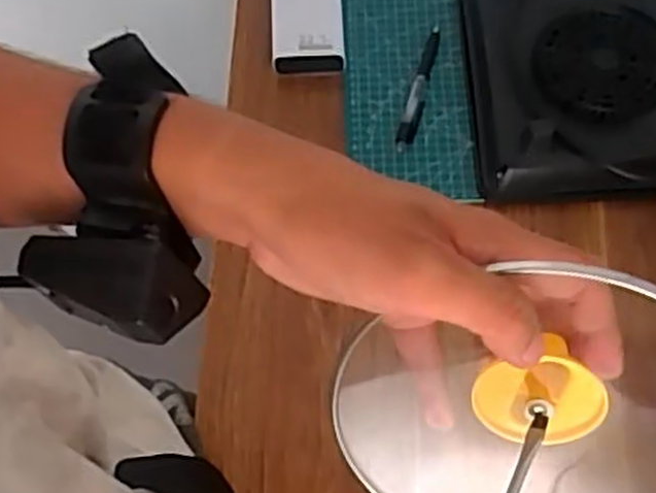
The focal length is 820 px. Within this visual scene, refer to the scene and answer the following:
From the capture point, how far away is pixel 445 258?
25.8 centimetres

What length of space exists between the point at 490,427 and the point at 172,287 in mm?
145

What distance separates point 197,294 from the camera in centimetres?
30.3

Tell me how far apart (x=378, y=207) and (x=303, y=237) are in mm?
26

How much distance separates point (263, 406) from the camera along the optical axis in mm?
662

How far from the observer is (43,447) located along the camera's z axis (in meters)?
0.34

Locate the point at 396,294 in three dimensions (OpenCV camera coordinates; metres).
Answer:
(0.022, 0.016, 0.259)

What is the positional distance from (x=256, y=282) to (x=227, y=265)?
0.03 meters

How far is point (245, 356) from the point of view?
2.256 ft

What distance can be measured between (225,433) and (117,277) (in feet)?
1.25

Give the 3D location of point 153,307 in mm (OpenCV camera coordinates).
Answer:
(-60, 22, 292)

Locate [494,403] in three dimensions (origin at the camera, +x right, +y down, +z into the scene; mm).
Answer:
(70, 66, 332)

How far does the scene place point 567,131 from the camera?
71.1 centimetres

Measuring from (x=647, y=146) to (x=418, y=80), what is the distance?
0.22 meters

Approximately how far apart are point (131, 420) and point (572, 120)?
0.45 metres

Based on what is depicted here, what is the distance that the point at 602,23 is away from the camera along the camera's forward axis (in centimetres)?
75.5

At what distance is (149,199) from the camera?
307 millimetres

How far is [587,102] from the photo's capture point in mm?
722
